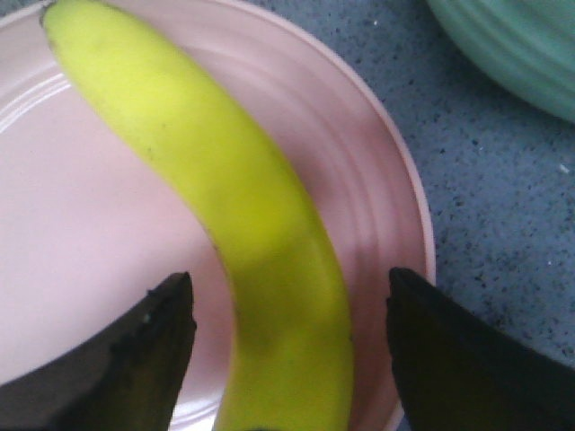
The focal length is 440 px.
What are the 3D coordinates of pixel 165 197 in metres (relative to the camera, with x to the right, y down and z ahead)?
(-0.047, 0.000, 0.169)

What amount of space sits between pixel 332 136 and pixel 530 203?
0.269 feet

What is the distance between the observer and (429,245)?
146 mm

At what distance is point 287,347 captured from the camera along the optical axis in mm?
130

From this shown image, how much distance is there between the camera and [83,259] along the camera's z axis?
16.4 cm

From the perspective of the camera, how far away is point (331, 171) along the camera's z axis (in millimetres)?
167

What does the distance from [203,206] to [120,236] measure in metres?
0.04

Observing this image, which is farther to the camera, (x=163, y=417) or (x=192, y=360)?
(x=192, y=360)

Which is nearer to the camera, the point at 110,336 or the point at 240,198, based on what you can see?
the point at 110,336

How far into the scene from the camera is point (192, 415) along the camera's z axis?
150 millimetres

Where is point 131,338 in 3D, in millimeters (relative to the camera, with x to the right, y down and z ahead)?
(-30, 27, 84)

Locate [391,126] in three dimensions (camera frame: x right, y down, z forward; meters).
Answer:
(0.036, -0.025, 0.156)

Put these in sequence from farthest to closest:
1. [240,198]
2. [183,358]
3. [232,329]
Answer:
1. [232,329]
2. [240,198]
3. [183,358]

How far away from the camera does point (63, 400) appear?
6.4cm

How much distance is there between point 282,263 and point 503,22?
0.09 m

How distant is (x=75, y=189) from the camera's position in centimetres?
16.9

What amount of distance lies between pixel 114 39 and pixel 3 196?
75mm

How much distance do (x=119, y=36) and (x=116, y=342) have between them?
0.10 m

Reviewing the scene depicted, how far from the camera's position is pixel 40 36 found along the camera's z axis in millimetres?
174

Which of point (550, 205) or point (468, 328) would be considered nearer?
point (468, 328)

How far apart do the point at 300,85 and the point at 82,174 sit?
9.0 centimetres

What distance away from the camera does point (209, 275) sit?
0.16 meters

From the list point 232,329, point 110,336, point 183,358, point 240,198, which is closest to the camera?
point 110,336
